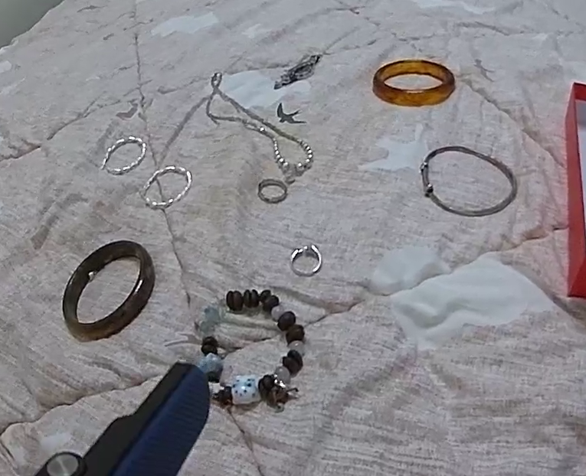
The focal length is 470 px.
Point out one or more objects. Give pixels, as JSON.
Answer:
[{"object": "dark bangle", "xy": [109, 279]}, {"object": "amber bangle", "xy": [414, 82]}, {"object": "thin metal bangle", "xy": [469, 189]}, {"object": "silver chain necklace", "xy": [260, 130]}, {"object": "beaded bracelet", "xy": [254, 348]}]

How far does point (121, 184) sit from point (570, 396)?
1.122ft

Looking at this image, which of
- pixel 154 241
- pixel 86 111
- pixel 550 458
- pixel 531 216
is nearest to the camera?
pixel 550 458

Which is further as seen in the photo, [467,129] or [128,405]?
[467,129]

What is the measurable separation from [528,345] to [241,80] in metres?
0.360

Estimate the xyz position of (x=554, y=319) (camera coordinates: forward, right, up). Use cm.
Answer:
(21.9, 13.7, -4.5)

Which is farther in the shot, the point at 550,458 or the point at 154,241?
the point at 154,241

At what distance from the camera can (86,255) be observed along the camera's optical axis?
0.321 meters

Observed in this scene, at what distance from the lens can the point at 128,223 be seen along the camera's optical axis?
33.4 centimetres

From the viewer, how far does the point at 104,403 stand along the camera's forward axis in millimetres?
238

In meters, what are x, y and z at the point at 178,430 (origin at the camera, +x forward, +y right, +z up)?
(0.093, -0.026, -0.041)

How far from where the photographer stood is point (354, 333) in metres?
0.237

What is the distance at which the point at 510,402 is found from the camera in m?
0.190

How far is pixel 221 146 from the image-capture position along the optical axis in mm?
369

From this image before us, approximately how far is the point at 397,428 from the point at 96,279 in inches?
8.61

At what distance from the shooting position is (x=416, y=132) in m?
0.350

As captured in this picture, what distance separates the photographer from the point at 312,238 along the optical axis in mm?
292

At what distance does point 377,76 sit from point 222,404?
31.5 centimetres
